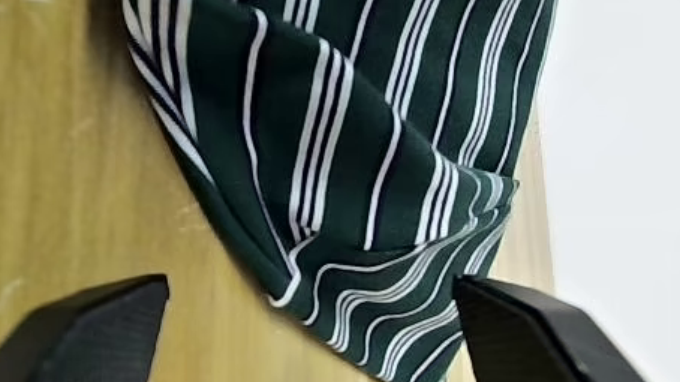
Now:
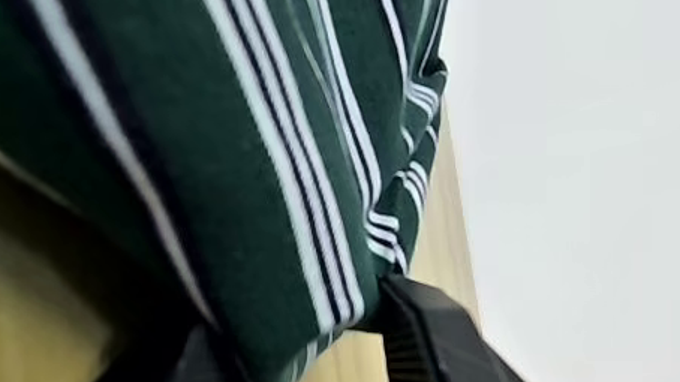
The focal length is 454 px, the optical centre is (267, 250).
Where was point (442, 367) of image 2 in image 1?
on the gripper
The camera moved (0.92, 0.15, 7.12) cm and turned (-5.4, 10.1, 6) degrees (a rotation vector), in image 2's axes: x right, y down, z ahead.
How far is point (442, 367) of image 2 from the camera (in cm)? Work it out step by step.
Same point in image 1: it moves with the camera, so can't triangulate
Estimated depth ~ 6.3 cm
